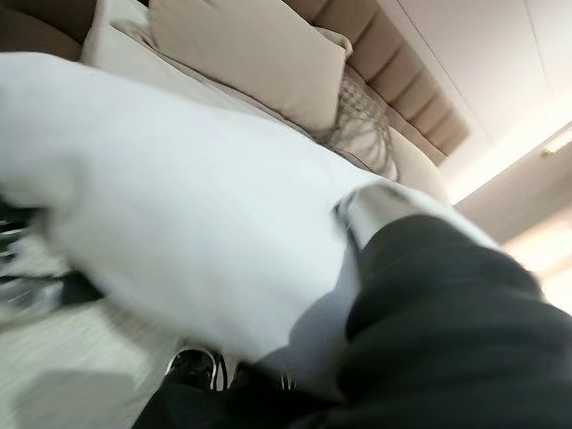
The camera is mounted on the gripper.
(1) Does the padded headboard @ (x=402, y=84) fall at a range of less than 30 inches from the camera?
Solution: No.
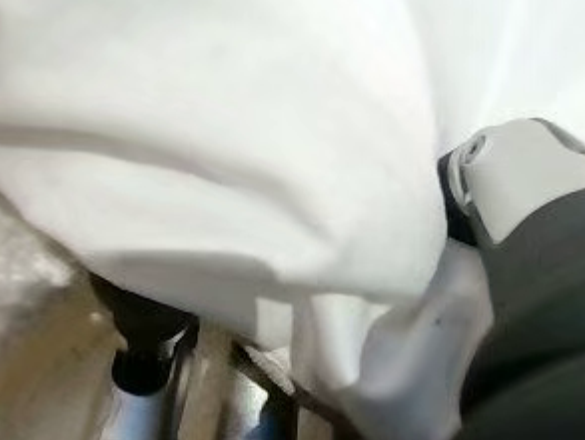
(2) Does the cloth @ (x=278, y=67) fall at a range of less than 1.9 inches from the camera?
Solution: No.
